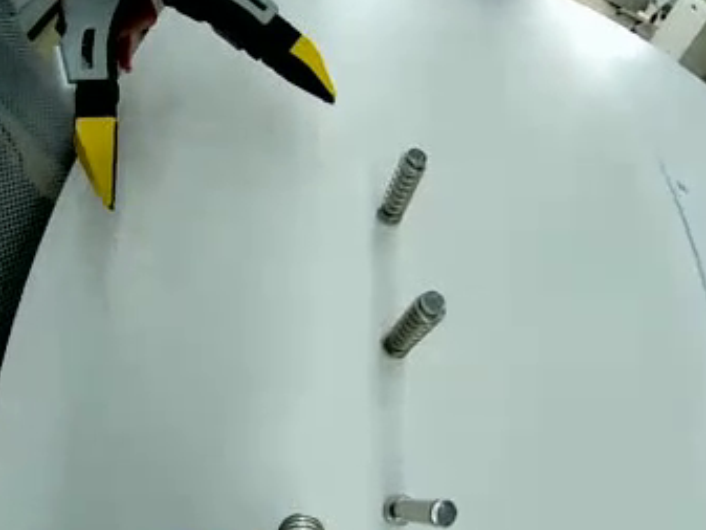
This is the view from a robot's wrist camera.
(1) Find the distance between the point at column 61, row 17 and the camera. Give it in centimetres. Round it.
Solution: Close to 18 cm.
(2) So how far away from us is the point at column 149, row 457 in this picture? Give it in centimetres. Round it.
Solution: 19 cm.
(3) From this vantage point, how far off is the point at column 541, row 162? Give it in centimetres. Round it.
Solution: The point at column 541, row 162 sits about 37 cm away.
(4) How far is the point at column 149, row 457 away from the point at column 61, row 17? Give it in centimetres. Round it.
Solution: Roughly 25 cm.
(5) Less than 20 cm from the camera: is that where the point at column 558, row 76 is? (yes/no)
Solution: No.
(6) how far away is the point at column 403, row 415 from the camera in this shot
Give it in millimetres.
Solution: Somewhere near 231 mm.
